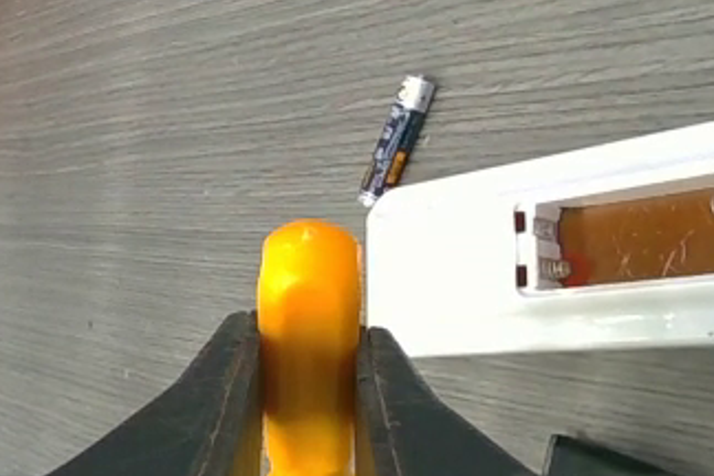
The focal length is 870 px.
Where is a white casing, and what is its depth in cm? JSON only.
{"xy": [441, 245], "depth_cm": 23.0}
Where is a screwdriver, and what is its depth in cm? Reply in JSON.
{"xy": [309, 278], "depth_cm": 12.1}
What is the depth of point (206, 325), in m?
0.324
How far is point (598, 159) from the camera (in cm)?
20.4
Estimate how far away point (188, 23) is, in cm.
35.7
